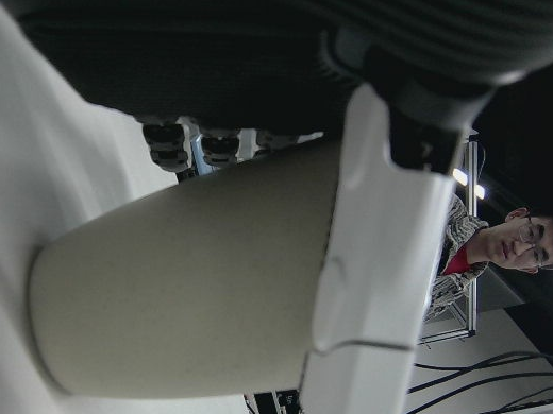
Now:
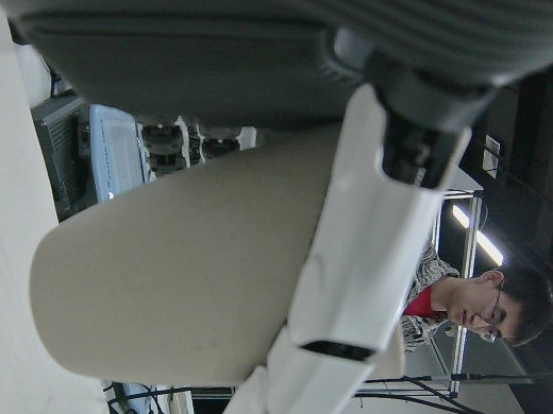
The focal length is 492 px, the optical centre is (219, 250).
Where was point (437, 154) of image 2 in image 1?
on the gripper
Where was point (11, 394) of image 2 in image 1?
out of view
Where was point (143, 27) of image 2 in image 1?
on the gripper
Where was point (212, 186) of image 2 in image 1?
moved
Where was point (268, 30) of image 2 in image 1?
on the gripper
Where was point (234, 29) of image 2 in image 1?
on the gripper
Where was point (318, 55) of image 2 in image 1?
on the gripper
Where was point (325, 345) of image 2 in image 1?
on the gripper
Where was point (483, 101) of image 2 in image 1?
on the gripper
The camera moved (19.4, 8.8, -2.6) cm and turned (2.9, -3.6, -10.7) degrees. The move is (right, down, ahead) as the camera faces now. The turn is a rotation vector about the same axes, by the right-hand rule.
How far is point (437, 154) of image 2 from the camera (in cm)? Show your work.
Match in image 1: it moves with the camera, so can't triangulate
Depth by eye ~ 7.2 cm
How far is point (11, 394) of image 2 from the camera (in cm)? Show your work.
Match in image 1: out of view, so can't triangulate
Depth by eye ~ 45.4 cm
